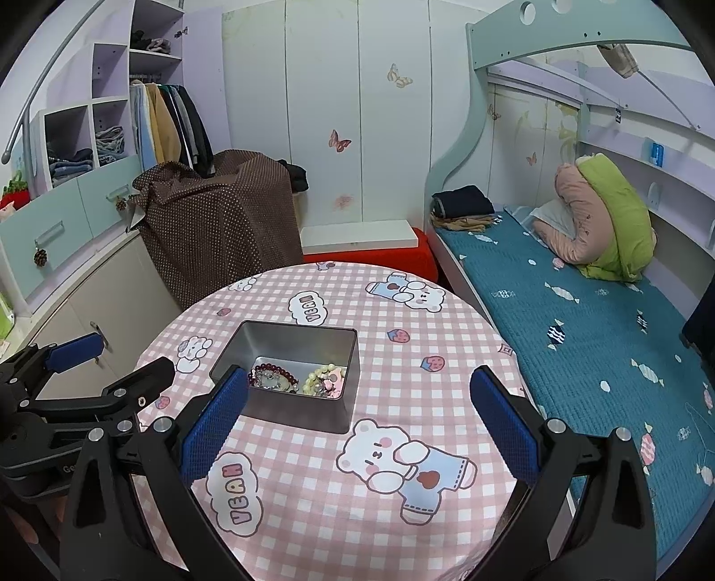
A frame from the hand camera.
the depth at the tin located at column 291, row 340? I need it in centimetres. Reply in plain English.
The tin located at column 291, row 340 lies at roughly 32 centimetres from the camera.
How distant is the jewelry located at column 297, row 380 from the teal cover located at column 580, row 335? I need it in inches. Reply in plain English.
The distance separating the teal cover located at column 580, row 335 and the jewelry located at column 297, row 380 is roughly 35 inches.
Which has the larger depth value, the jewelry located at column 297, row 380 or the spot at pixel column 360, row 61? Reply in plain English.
Looking at the jewelry located at column 297, row 380 and the spot at pixel column 360, row 61, the one further back is the spot at pixel column 360, row 61.
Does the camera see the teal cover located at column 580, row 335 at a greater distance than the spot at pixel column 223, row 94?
no
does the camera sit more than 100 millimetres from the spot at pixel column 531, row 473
no
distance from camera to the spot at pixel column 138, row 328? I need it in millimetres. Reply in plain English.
The spot at pixel column 138, row 328 has a depth from the camera of 770 millimetres.
